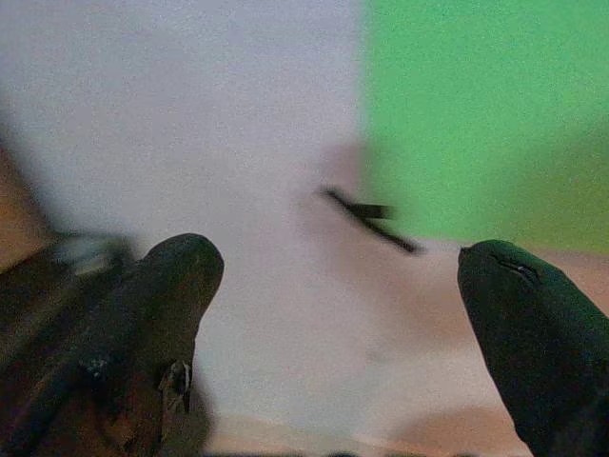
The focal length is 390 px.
At what distance from the camera does the surface at (x=121, y=428) appear?
(A) 0.133 m
(B) 0.061 m
Answer: (B)
Which one is closer to the lens, the surface at (x=238, y=422) or the surface at (x=378, y=97), in this image?
(A) the surface at (x=238, y=422)
(B) the surface at (x=378, y=97)
Answer: (B)
Say the depth of the surface at (x=532, y=393).
(A) 0.045 m
(B) 0.070 m
Answer: (B)
Distance, the surface at (x=221, y=130) to the surface at (x=532, y=393)?
(A) 0.349 m
(B) 0.658 m
Answer: (A)
what is distance of the surface at (x=233, y=29) to the camera
(A) 0.305 m
(B) 0.610 m
(C) 0.431 m
(D) 0.215 m
Answer: (A)
